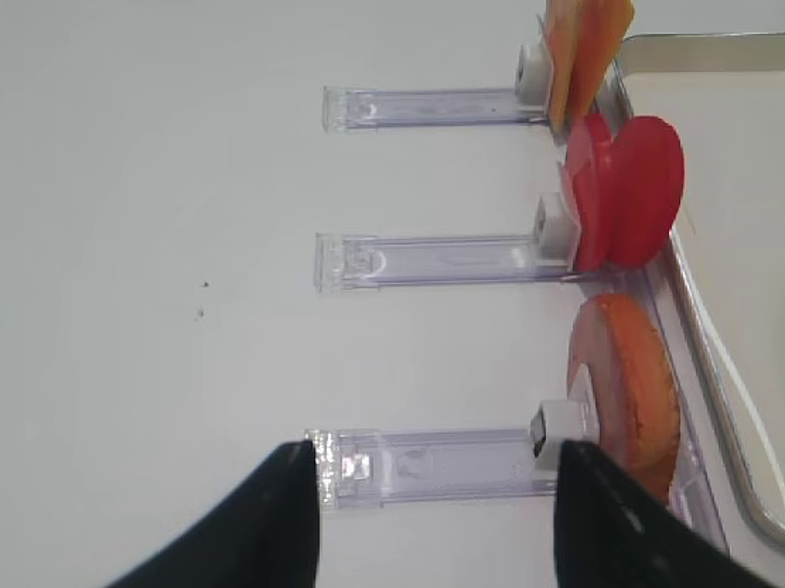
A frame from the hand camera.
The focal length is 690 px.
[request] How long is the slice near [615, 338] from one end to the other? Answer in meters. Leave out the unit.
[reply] 0.078
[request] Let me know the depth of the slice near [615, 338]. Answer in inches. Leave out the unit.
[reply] 10.1
